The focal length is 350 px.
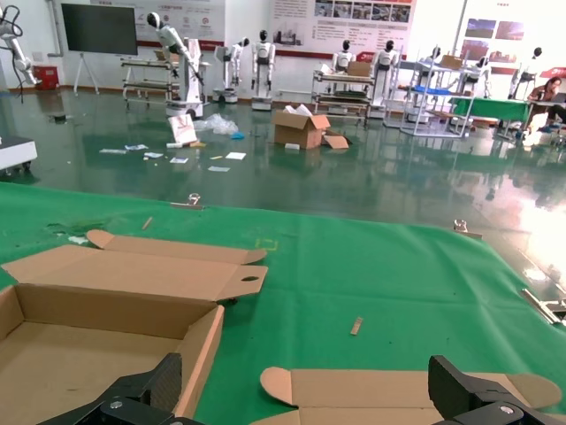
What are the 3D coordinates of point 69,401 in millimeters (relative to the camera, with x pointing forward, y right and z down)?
(319, -201, 174)

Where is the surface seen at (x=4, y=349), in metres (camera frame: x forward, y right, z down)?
(0.366, -0.299, 0.143)

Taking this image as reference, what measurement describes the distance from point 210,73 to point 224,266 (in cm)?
621.9

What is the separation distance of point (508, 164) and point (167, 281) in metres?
4.85

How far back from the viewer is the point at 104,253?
54.2 cm

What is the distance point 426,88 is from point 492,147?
1.29 m

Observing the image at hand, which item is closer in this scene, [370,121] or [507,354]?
[507,354]

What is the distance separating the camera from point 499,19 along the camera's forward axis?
5015mm

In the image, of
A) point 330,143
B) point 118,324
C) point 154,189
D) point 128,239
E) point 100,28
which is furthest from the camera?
point 100,28

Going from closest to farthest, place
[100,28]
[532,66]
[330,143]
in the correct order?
1. [330,143]
2. [532,66]
3. [100,28]

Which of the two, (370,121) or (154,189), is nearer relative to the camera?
(154,189)

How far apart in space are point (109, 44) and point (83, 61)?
583mm

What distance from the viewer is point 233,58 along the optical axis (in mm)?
5915

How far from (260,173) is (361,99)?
3.02 meters

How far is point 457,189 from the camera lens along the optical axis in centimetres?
348.1

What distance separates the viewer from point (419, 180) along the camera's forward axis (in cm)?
363.9

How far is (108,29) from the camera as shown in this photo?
5.79 meters

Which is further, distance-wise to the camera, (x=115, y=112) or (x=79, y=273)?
(x=115, y=112)

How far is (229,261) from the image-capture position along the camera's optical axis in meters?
0.56

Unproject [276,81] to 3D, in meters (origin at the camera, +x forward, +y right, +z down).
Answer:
(6.001, -0.148, -2.321)

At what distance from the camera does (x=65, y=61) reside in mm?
6046

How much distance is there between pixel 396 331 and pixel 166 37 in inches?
213.51

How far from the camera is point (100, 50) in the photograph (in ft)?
19.38
